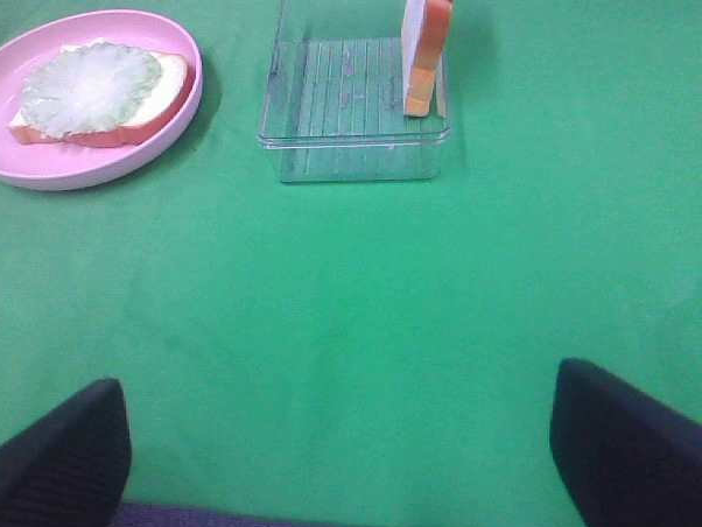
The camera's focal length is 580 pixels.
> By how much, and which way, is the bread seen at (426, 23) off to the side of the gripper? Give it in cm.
7.1 centimetres right.
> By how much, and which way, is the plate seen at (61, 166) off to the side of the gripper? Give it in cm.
20.1 centimetres left.
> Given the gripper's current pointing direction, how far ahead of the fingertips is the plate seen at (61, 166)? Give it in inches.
About 14.0 inches.
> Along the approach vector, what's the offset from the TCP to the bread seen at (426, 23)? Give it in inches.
About 12.5 inches.
